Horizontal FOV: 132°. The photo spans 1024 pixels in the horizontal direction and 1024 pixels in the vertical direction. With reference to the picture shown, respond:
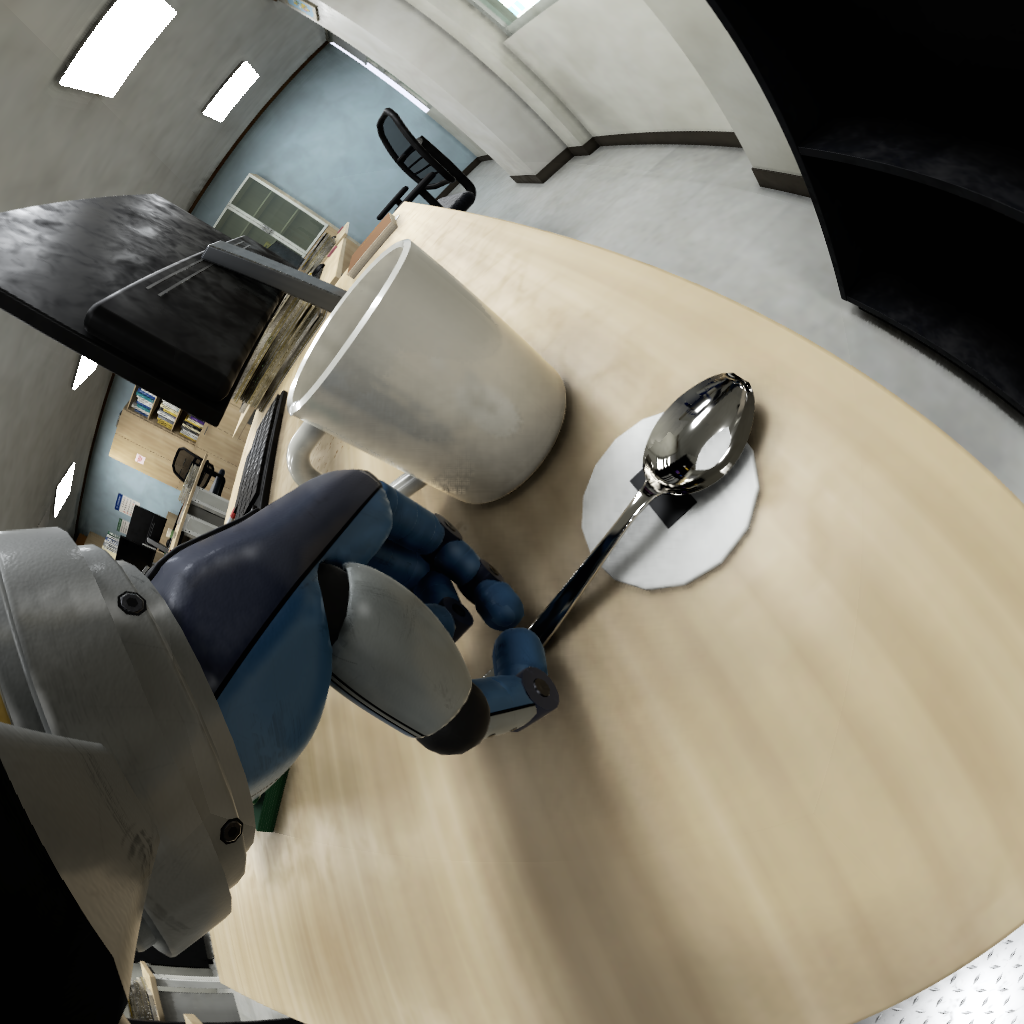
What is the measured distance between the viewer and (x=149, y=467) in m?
4.575

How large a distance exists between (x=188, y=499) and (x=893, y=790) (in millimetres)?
3861

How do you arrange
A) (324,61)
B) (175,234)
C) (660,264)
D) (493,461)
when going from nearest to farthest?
1. (493,461)
2. (175,234)
3. (660,264)
4. (324,61)

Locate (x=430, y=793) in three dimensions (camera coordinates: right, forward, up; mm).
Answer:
(-33, 152, -113)

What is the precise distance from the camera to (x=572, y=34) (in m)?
1.145

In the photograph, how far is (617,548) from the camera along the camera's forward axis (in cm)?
14.0

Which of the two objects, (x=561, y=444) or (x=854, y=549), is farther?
(x=561, y=444)

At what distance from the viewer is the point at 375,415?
5.55 inches

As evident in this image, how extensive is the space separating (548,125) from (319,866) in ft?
10.626

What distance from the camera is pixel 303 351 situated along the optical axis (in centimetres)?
86.9

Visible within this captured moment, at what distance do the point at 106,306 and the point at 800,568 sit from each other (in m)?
0.383

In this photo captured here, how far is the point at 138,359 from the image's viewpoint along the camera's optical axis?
211 mm

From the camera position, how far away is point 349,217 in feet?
13.254

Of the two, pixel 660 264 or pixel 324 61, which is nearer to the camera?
pixel 660 264

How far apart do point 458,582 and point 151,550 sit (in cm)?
372.0

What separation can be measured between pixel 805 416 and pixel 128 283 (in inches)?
18.77

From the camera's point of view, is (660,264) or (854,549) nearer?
(854,549)

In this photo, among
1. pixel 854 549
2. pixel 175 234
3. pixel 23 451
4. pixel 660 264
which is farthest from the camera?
pixel 23 451

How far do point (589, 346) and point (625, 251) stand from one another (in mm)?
1583

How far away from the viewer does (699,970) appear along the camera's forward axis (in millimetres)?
64

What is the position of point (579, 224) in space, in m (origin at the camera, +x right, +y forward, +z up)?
(0.314, 1.764, 1.338)

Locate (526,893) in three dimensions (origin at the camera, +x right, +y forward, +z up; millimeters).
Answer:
(5, 107, -123)

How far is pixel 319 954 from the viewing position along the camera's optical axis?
149 mm
